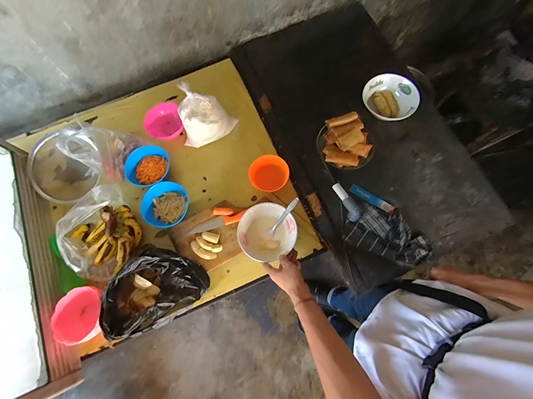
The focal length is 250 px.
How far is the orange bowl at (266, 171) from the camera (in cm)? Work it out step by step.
Edges: (248, 173), (289, 173)
True size ≈ 12.1 cm
Apparent size = 289 - 248 = 41 px
Depth = focal length · true size / apparent size = 250 · 12.1 / 41 = 73.8 cm
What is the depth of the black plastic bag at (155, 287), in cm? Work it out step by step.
Edges: (105, 338), (186, 257)
True size ≈ 28.7 cm
Apparent size = √((186 - 105)² + (338 - 257)²) = 115 px
Depth = focal length · true size / apparent size = 250 · 28.7 / 115 = 62.4 cm
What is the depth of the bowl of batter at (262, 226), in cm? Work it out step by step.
Edges: (236, 232), (297, 232)
True size ≈ 17.1 cm
Apparent size = 297 - 236 = 61 px
Depth = focal length · true size / apparent size = 250 · 17.1 / 61 = 70.1 cm
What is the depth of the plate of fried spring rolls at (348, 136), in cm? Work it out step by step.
Edges: (333, 117), (355, 169)
True size ≈ 15.9 cm
Apparent size = √((355 - 333)² + (169 - 117)²) = 56 px
Depth = focal length · true size / apparent size = 250 · 15.9 / 56 = 71.0 cm
